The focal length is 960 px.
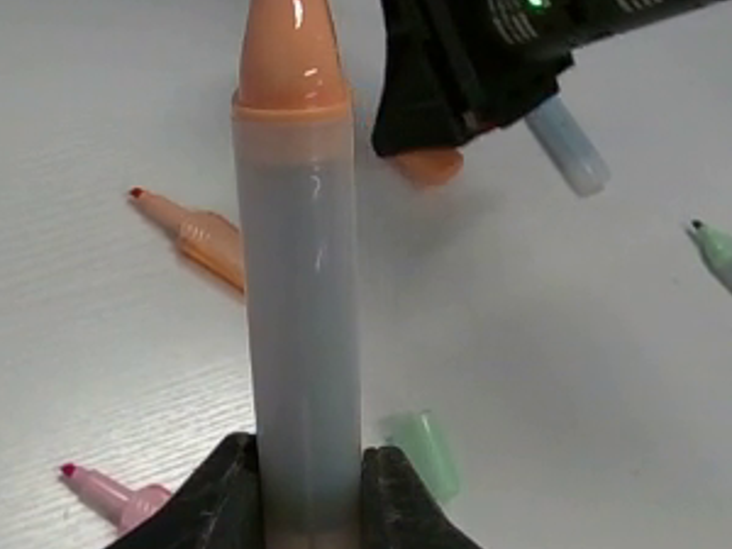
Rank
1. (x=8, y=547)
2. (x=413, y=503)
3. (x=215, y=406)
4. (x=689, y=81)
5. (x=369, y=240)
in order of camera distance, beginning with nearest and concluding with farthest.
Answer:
(x=413, y=503) → (x=8, y=547) → (x=215, y=406) → (x=369, y=240) → (x=689, y=81)

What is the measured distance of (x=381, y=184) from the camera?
52.4 centimetres

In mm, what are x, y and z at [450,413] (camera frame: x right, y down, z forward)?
(41, 68, 462)

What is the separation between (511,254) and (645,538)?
0.165 metres

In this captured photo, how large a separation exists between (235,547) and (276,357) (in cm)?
3.1

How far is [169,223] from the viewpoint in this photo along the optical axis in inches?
18.11

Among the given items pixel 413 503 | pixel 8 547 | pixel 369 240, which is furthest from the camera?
pixel 369 240

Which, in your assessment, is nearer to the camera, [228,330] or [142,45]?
[228,330]

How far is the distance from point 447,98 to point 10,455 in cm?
25.0

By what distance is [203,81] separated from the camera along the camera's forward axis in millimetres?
520

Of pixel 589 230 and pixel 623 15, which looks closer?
pixel 623 15

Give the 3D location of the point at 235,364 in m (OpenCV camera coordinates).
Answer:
(-0.060, 0.042, 0.438)

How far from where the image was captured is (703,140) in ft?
2.075

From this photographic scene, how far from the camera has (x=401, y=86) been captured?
0.481m

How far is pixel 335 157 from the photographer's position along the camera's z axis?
0.113m

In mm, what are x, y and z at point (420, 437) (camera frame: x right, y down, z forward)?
(25, 75, 434)

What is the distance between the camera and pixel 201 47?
53.2cm

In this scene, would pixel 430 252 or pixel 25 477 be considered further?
pixel 430 252

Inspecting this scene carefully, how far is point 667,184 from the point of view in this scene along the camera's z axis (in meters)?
0.598

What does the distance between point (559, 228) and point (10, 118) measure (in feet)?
0.979

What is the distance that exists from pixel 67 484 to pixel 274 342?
0.296 m

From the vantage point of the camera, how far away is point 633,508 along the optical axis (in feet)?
1.536
